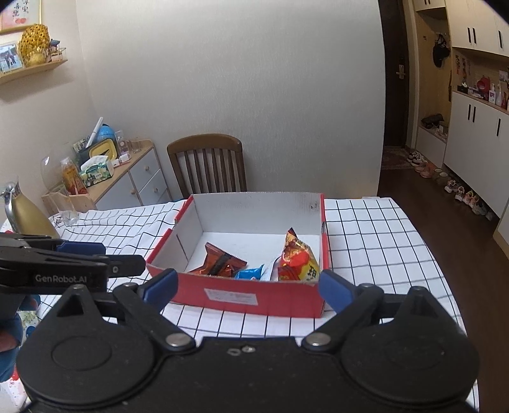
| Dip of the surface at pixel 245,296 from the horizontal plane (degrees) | 88 |
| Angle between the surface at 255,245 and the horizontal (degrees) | 1 |
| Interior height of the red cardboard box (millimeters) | 101 |
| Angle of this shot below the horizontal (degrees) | 35 |
